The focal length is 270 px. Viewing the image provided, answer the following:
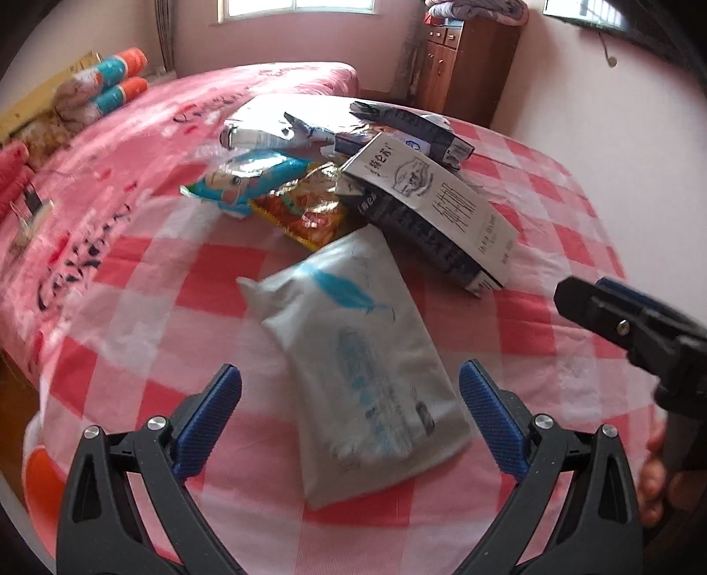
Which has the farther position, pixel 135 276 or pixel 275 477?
pixel 135 276

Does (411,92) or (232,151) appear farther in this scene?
(411,92)

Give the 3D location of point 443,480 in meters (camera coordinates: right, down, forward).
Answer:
(0.052, 0.106, 0.116)

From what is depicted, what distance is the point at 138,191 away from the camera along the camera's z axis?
386 mm

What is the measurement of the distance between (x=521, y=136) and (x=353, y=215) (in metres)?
1.256

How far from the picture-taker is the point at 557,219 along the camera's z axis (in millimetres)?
253

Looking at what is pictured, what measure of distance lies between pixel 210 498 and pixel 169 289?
0.469ft

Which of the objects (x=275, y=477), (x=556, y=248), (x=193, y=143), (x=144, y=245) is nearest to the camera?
(x=275, y=477)

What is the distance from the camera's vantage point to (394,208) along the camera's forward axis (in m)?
0.158

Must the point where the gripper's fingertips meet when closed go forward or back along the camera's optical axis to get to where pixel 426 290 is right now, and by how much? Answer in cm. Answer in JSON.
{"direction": "forward", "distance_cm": 5.1}

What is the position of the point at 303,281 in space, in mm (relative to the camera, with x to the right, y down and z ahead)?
(-22, -3, 127)

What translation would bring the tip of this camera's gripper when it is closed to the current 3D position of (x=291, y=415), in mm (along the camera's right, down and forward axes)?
(-31, 34, 2)

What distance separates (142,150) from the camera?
1.609ft

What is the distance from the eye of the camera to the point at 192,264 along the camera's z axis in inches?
7.04

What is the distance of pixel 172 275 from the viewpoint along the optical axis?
172 mm

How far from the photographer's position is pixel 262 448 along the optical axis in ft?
0.396

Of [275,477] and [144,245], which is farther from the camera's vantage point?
[144,245]

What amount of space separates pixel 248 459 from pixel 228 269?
0.412 ft

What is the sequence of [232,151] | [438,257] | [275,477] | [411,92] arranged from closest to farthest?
[275,477]
[438,257]
[232,151]
[411,92]

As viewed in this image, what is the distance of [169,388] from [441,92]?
169.7 cm

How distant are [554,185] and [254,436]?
0.471 meters

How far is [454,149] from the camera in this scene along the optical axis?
223 millimetres

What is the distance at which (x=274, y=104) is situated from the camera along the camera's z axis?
0.347m

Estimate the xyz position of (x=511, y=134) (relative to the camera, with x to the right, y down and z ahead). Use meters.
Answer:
(0.794, -0.753, 0.990)

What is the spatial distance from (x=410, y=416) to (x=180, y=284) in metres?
0.174

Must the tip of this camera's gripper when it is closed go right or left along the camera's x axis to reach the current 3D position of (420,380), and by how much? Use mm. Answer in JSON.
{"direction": "right", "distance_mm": 38}

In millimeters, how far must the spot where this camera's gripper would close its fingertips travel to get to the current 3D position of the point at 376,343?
16
